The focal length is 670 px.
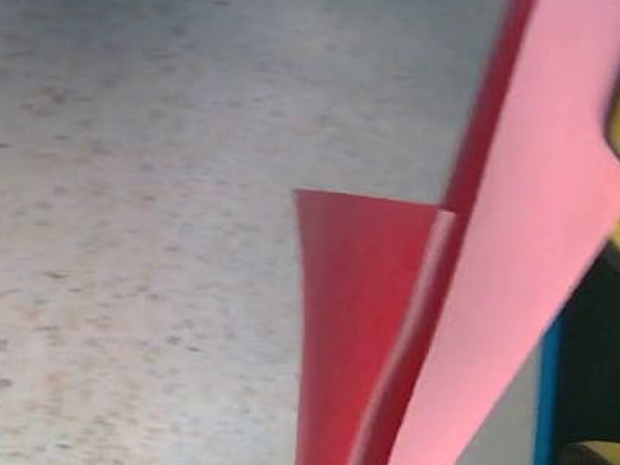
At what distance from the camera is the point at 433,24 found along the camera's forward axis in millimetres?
413

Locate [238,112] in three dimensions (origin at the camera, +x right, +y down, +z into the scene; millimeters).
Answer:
(-29, -48, 269)

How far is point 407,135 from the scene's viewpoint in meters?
0.395

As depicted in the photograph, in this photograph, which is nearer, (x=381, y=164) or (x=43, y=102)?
(x=43, y=102)

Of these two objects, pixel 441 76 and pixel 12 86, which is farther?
pixel 441 76

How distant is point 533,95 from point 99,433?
0.179 meters

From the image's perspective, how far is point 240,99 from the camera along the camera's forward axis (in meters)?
0.269

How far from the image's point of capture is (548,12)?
0.106 m

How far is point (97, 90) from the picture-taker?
0.210m

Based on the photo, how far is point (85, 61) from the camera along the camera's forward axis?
0.205 m

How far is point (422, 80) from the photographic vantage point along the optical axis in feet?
1.335

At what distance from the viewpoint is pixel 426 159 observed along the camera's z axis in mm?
417

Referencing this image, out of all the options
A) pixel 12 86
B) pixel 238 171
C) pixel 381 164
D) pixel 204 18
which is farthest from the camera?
pixel 381 164

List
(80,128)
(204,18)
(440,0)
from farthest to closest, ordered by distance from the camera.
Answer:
(440,0) → (204,18) → (80,128)

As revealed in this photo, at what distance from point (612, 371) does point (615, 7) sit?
0.634 metres

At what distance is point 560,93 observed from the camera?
0.112 metres

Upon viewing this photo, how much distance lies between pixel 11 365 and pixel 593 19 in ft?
0.564

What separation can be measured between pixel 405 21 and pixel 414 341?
0.311 metres

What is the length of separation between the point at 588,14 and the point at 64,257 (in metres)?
0.158

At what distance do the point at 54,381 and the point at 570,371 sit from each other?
597mm

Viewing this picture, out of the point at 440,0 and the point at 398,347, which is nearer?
the point at 398,347

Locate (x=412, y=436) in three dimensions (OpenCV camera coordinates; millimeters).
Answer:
(16, 32, 108)

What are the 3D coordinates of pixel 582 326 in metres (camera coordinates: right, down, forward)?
(0.264, 0.091, 0.686)
